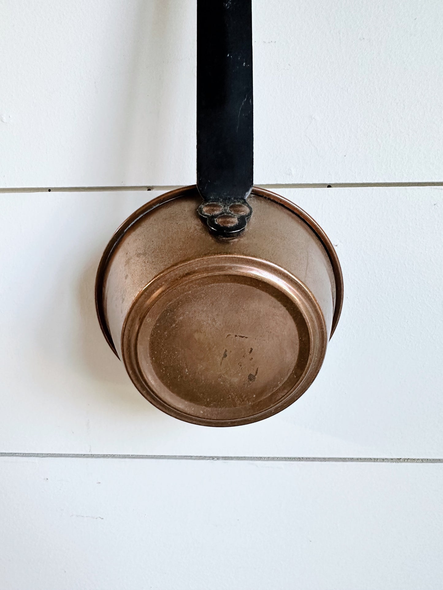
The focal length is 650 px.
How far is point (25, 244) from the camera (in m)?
0.416
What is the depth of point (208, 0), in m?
0.353
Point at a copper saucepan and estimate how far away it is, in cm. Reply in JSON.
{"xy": [219, 307], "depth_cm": 35.1}
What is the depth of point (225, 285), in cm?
34.7
